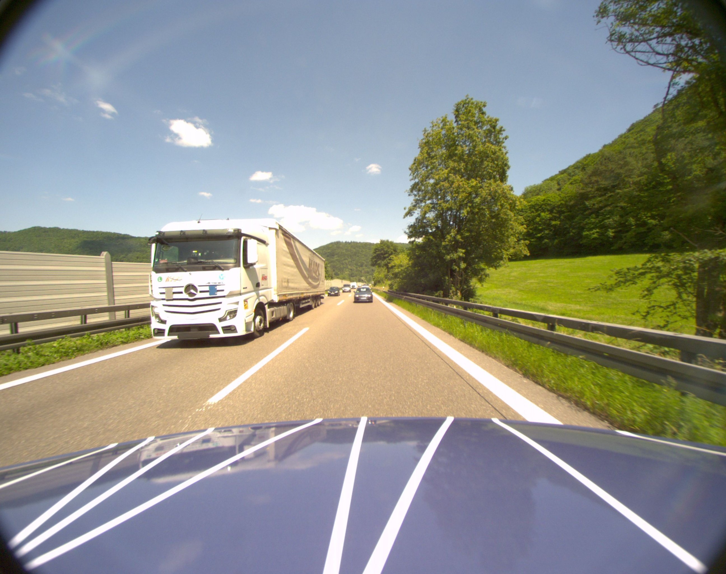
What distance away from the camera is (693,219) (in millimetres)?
5611

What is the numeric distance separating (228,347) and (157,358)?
158 centimetres

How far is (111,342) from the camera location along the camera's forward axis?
24.0 ft

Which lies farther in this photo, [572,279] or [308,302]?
[572,279]

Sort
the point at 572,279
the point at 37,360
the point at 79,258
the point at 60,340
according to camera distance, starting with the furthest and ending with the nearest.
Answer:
the point at 572,279 > the point at 79,258 > the point at 60,340 > the point at 37,360

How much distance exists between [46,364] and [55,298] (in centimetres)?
501

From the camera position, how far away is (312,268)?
16.7 m

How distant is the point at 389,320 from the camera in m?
11.8

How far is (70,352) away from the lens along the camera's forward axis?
20.4 feet

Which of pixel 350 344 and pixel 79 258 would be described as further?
pixel 79 258

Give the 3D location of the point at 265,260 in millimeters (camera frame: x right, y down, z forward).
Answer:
(-3341, -980, 8610)

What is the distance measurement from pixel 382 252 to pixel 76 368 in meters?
76.2

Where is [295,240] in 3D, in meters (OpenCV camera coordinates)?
(-3.33, -2.40, 12.38)

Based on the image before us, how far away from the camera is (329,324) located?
11.1m

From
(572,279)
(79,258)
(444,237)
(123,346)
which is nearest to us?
(123,346)

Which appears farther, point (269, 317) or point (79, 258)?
point (79, 258)

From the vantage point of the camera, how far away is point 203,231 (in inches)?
273

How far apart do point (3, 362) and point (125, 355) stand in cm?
189

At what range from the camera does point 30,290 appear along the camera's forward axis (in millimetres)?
8345

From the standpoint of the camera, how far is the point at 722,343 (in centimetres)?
553

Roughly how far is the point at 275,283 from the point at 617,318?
27.9 metres

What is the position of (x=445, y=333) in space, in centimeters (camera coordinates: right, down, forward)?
(262, 142, 823)

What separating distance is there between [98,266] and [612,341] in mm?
26769
